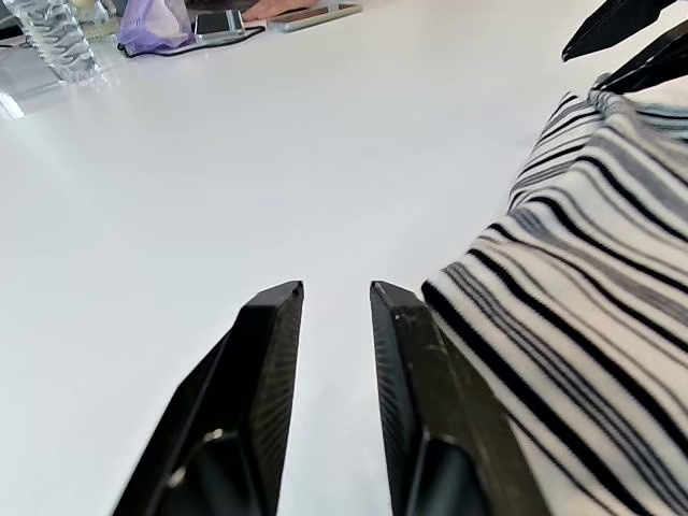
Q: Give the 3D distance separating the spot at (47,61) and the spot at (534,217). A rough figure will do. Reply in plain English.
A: 62 centimeters
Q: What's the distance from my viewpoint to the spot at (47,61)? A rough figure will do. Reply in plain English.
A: Roughly 43 centimeters.
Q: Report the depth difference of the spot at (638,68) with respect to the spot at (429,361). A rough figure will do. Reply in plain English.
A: The spot at (638,68) is 9 centimeters farther back.
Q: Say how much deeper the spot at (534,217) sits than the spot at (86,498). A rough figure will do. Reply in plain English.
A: By about 4 centimeters.
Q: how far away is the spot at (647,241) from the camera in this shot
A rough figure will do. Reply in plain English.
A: It's 13 centimeters away.
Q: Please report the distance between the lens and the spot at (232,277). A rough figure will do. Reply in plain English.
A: It's about 16 centimeters away.
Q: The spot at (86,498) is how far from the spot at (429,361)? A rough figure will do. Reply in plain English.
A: The distance is about 12 centimeters.
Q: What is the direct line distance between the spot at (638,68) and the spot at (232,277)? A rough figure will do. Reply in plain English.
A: Roughly 22 centimeters.
